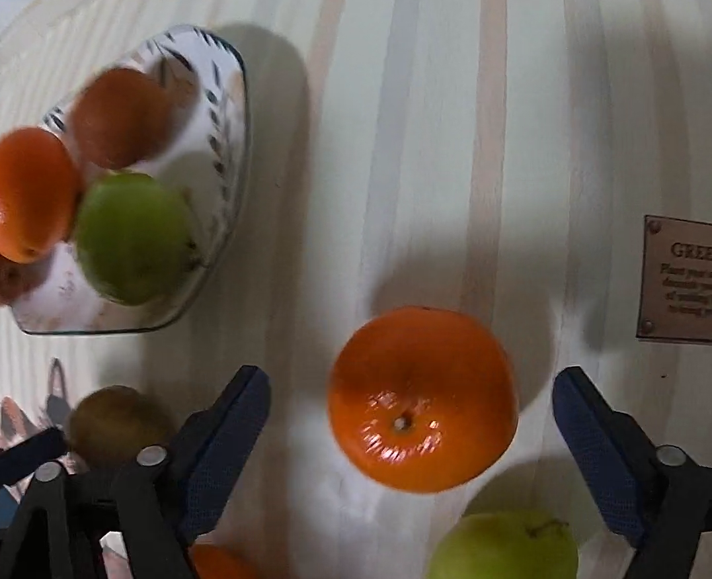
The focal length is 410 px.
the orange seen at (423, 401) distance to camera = 11 centimeters
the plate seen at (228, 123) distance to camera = 17 centimeters
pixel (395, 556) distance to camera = 16 centimeters
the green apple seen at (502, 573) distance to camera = 10 centimeters
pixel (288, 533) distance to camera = 18 centimeters
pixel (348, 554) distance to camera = 17 centimeters
